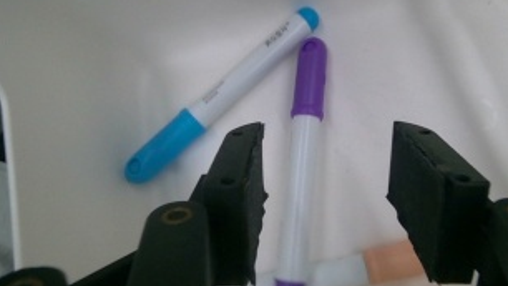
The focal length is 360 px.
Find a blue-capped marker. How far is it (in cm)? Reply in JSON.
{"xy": [186, 128], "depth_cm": 19.0}
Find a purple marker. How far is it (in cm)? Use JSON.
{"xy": [311, 78], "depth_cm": 20.0}
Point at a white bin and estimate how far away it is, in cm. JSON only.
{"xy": [483, 29], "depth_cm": 21.0}
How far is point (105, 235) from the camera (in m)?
0.17
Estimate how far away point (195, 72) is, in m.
0.21
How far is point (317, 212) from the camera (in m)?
0.20
